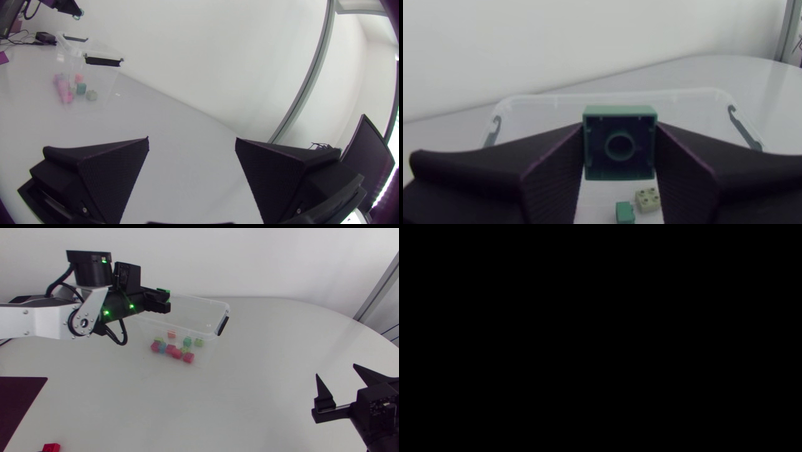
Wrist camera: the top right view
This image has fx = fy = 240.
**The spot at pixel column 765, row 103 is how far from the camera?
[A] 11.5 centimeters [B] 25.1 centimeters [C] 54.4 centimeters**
[C]

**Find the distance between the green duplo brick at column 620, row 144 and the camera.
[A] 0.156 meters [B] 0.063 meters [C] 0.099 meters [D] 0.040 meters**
[C]

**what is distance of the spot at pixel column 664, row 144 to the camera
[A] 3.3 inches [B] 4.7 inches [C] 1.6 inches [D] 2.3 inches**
[A]

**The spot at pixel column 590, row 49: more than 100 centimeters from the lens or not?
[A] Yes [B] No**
[B]

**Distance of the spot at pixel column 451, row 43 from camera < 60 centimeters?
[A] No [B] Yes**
[B]

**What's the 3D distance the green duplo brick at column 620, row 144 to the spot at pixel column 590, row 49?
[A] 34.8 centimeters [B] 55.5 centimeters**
[B]

